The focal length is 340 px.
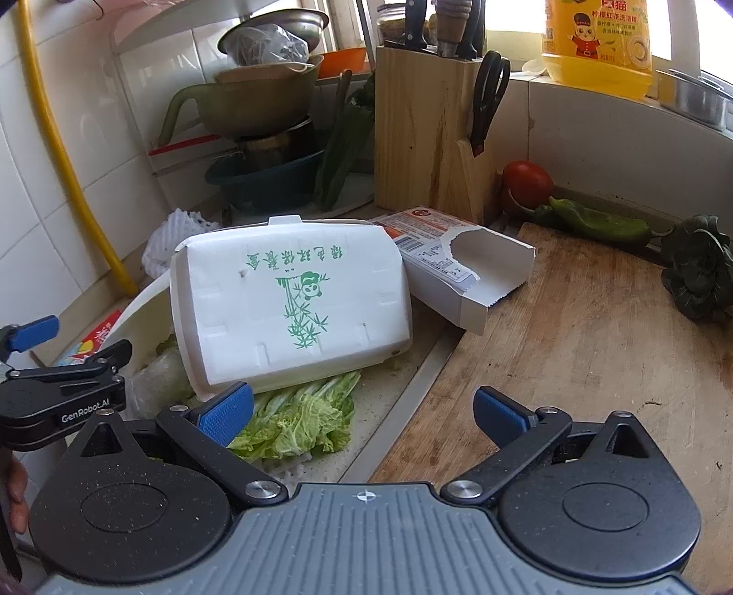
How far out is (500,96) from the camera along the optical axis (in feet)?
0.924

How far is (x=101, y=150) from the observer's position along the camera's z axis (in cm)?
33.2

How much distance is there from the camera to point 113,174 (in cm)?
36.0

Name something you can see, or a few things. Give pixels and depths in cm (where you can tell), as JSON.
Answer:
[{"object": "torn cardboard box", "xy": [458, 266], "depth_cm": 23.5}, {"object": "wooden cutting board", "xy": [573, 366], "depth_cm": 19.9}, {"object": "tomato", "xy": [527, 183], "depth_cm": 32.8}, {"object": "leafy vegetable", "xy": [697, 270]}, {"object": "knife block", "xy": [431, 133], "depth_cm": 31.4}]

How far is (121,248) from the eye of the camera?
0.409m

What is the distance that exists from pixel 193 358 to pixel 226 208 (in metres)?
0.378

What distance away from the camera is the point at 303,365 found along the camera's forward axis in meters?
0.209

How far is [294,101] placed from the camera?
37.4 cm

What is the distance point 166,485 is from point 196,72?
0.579m

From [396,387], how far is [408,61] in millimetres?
302

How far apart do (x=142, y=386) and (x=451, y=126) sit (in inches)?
13.67

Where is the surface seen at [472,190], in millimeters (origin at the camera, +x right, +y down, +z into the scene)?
(112, -125, 334)

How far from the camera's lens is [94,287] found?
14.95 inches

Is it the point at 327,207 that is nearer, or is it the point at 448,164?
the point at 448,164

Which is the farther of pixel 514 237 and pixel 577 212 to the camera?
pixel 514 237

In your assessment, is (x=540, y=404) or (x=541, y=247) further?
(x=541, y=247)

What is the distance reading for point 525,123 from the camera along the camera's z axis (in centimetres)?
33.8

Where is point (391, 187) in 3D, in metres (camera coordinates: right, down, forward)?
(0.032, -0.151, 0.408)
